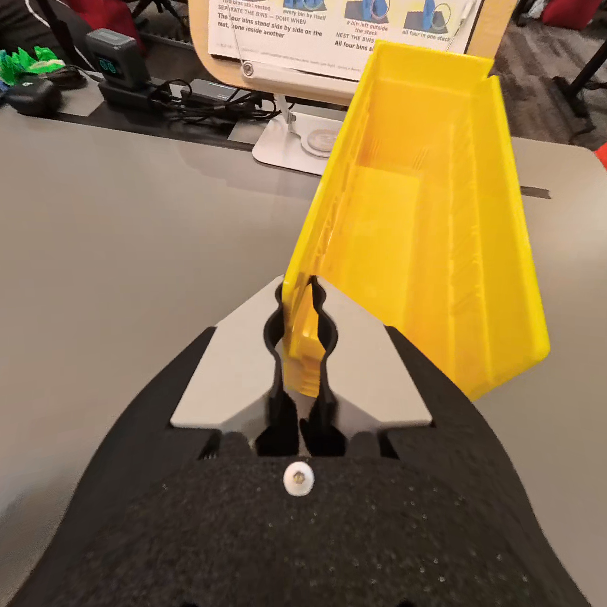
range to the bins at column 423, row 229:
10.0in.
closest between the sign at column 295, row 33 and point column 550, row 71:
The sign at column 295, row 33.
distance from camera to the grey table at column 131, row 262:
12.5in.
lens-to-point column 11, row 538 distance:
7.6in.
depth offset point column 210, row 99 relative to point column 494, row 285:
13.2in.
nearer the camera, point column 362, row 194 or point column 499, row 348:
Point column 499, row 348.
Euclidean the bins at column 423, row 229–the grey table at column 131, row 262:
13.4in.
point column 321, row 146 depth estimate:
17.2in.
